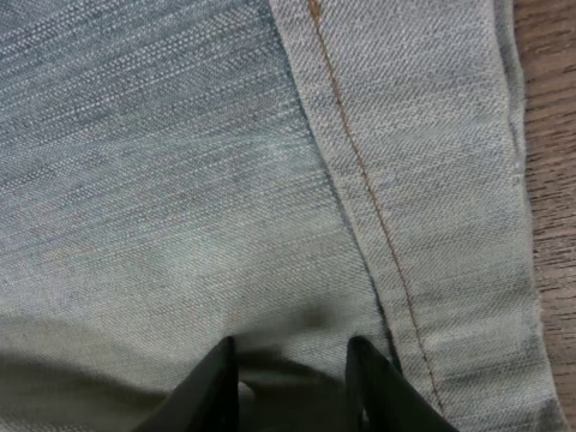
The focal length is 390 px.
The distance between the lens and the stitched hem located at 438,180 is 7.6 cm.
The distance of the surface at 250,245 from the stitched hem located at 438,180 is about 4.1 cm.
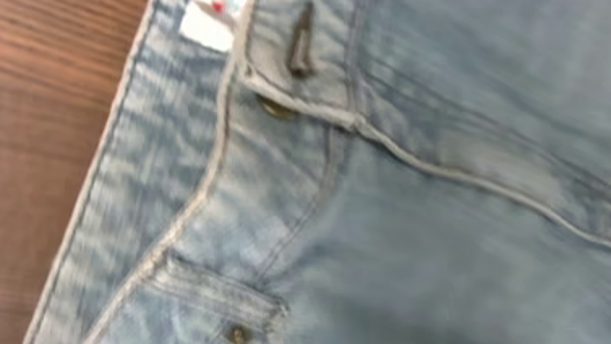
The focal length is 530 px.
The distance between the lens and the denim located at 522,148 is 22.3 cm.
The distance of the denim located at 522,148 from the surface at 12,307 is about 20.4 cm.
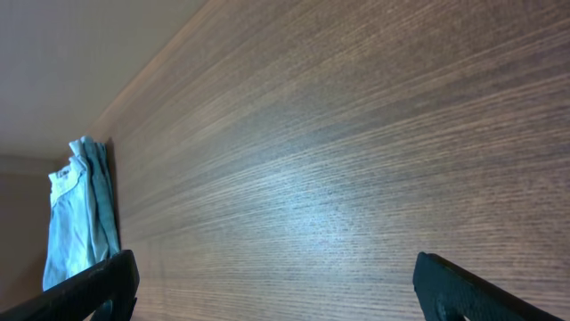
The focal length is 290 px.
The distance between the lens and the surface at 287,155 is 24.9 cm.
The distance of the surface at 305,191 from the surface at 403,50 is about 12.3 cm.
